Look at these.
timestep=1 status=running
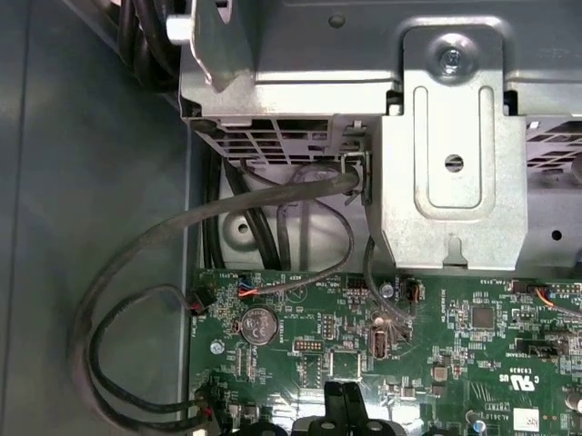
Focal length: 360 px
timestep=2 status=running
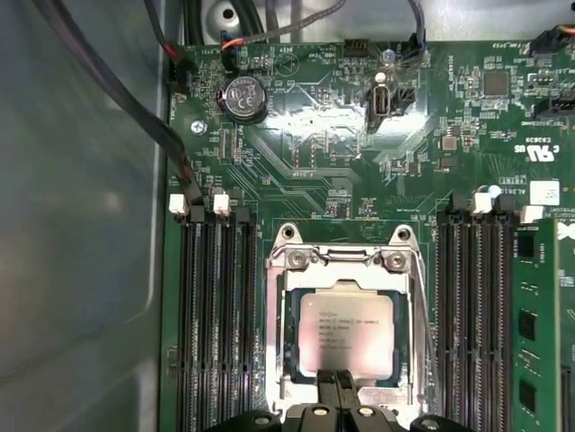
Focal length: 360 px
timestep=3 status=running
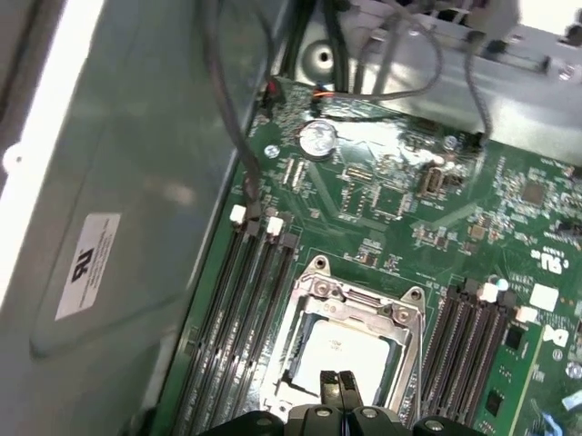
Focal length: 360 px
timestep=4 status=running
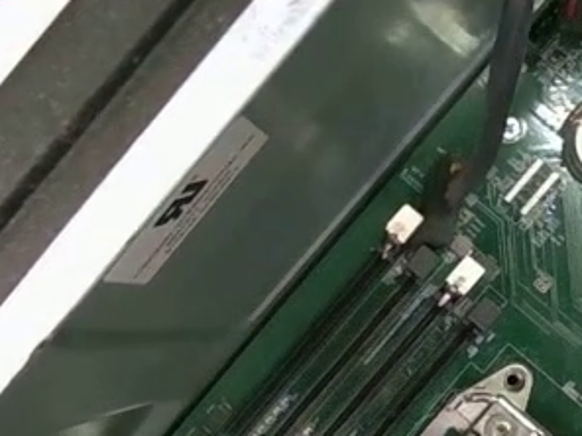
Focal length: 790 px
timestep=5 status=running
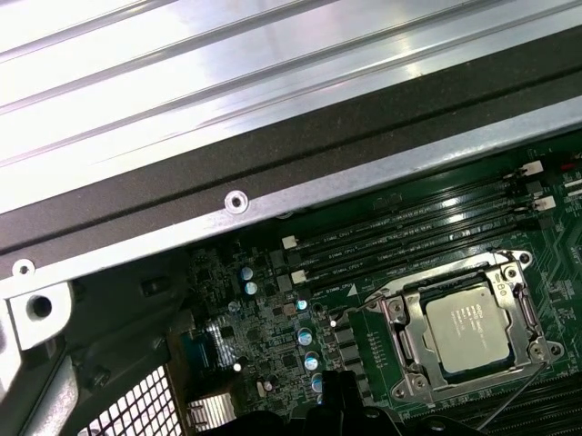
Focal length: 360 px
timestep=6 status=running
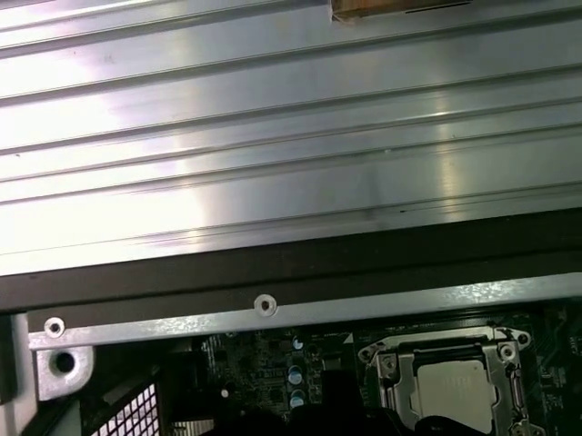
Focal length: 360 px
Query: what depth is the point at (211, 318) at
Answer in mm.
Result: Approximately 81 mm.
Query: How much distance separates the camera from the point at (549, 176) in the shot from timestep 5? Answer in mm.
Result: Approximately 195 mm.
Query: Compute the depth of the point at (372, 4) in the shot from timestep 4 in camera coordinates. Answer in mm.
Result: Approximately 121 mm.
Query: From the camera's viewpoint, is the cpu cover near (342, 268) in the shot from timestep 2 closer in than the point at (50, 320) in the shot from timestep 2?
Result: No.
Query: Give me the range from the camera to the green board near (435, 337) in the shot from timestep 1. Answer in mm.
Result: Approximately 197 mm.
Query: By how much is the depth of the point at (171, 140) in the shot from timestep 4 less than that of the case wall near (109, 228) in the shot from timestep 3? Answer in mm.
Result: 32 mm.
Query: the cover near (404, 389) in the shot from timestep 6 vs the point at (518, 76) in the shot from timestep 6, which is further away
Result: The point at (518, 76) in the shot from timestep 6.
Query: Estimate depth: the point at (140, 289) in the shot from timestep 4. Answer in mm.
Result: Approximately 125 mm.
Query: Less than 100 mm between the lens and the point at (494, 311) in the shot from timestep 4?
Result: No.
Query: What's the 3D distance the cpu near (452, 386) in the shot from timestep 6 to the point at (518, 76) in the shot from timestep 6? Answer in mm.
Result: Approximately 212 mm.
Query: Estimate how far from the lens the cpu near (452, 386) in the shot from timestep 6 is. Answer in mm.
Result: Approximately 209 mm.
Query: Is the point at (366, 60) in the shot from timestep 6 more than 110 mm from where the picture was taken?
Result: Yes.
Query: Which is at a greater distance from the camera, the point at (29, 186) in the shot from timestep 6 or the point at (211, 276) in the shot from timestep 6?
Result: The point at (29, 186) in the shot from timestep 6.
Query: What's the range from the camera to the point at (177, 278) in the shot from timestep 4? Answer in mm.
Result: Approximately 136 mm.
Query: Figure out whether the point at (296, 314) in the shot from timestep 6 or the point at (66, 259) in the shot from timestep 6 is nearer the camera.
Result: The point at (296, 314) in the shot from timestep 6.
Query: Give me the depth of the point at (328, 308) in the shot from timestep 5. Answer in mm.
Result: Approximately 220 mm.
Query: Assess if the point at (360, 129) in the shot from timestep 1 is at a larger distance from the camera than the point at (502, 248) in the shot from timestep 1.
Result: Yes.
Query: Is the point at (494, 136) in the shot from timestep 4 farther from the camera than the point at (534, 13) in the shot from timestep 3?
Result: Yes.
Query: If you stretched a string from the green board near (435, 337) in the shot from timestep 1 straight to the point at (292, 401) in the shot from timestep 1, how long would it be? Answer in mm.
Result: Approximately 87 mm.
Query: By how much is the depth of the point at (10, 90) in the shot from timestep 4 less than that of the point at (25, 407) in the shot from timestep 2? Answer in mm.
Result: 22 mm.
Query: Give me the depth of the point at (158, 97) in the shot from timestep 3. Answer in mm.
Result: Approximately 109 mm.
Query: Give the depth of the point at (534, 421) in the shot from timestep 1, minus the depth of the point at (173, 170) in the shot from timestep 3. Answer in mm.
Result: 54 mm.
